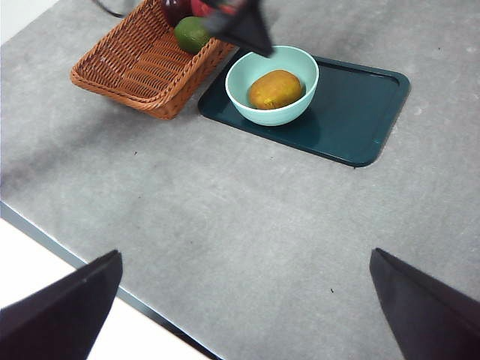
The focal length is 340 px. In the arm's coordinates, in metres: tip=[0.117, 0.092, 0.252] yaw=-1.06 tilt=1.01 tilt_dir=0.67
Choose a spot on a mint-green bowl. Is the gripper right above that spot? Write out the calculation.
Mint-green bowl: at (271, 115)
Where the gripper would land: (304, 358)
Offset right in the picture ≈ -0.012 m
Offset up in the picture ≈ 0.262 m
Picture right, in the arm's axes = (cos(yaw), sin(yaw)) = (cos(-1.06), sin(-1.06)) = (0.489, -0.872)
Picture up, in the arm's axes = (-sin(yaw), cos(yaw)) = (0.872, 0.489)
Move = offset right × picture right + offset up × picture up = -0.012 × (0.489, -0.872) + 0.262 × (0.872, 0.489) = (0.223, 0.139) m
Target = tip + move = (0.117, 0.092) + (0.223, 0.139) = (0.340, 0.231) m
Distance to move = √(0.223² + 0.139²) = 0.263 m
Lined up (within 0.02 m)? 0.263 ≥ 0.02, so no
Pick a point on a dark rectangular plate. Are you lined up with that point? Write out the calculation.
Dark rectangular plate: at (352, 112)
Where the gripper would land: (304, 358)
Offset right in the picture ≈ 0.091 m
Offset up in the picture ≈ 0.287 m
Picture right, in the arm's axes = (cos(yaw), sin(yaw)) = (cos(-1.06), sin(-1.06)) = (0.489, -0.872)
Picture up, in the arm's axes = (-sin(yaw), cos(yaw)) = (0.872, 0.489)
Move = offset right × picture right + offset up × picture up = 0.091 × (0.489, -0.872) + 0.287 × (0.872, 0.489) = (0.295, 0.061) m
Target = tip + move = (0.117, 0.092) + (0.295, 0.061) = (0.412, 0.153) m
Distance to move = √(0.295² + 0.061²) = 0.301 m
Lined up (within 0.02 m)? 0.301 ≥ 0.02, so no
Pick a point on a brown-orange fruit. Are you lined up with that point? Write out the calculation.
Brown-orange fruit: at (275, 89)
Where the gripper would land: (304, 358)
Offset right in the picture ≈ -0.005 m
Offset up in the picture ≈ 0.306 m
Picture right, in the arm's axes = (cos(yaw), sin(yaw)) = (cos(-1.06), sin(-1.06)) = (0.489, -0.872)
Picture up, in the arm's axes = (-sin(yaw), cos(yaw)) = (0.872, 0.489)
Move = offset right × picture right + offset up × picture up = -0.005 × (0.489, -0.872) + 0.306 × (0.872, 0.489) = (0.264, 0.154) m
Target = tip + move = (0.117, 0.092) + (0.264, 0.154) = (0.381, 0.246) m
Distance to move = √(0.264² + 0.154²) = 0.306 m
Lined up (within 0.02 m)? 0.306 ≥ 0.02, so no
